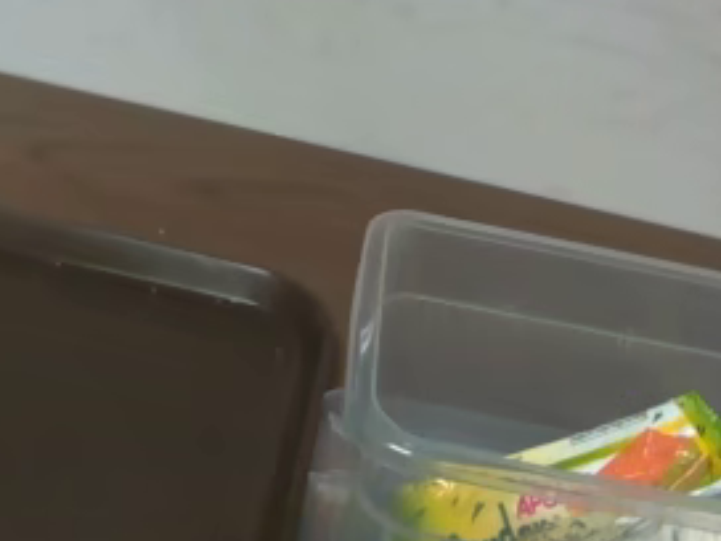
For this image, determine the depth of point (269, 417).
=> 358 mm or so.
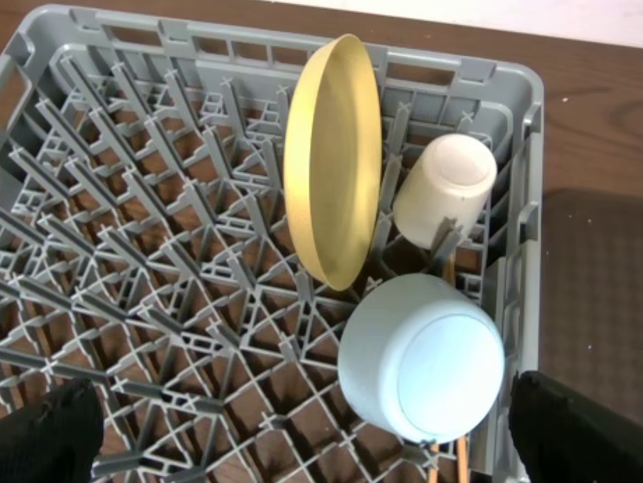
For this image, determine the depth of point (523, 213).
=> 357 mm or so.
